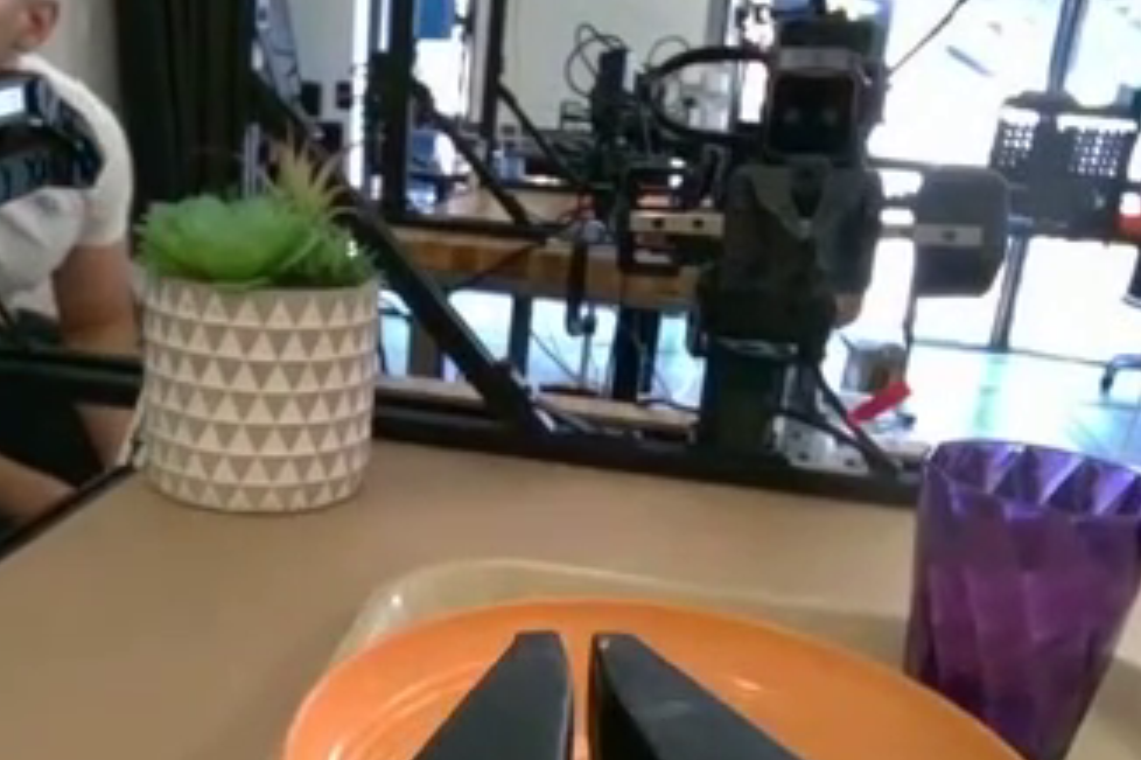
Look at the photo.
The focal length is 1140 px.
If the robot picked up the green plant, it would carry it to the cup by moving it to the right in the frame.
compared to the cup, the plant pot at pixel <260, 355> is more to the left in this shot.
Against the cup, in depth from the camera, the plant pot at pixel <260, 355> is farther.
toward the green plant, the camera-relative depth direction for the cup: farther
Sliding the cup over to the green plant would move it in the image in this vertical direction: up.
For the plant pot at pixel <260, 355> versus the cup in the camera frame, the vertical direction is up.
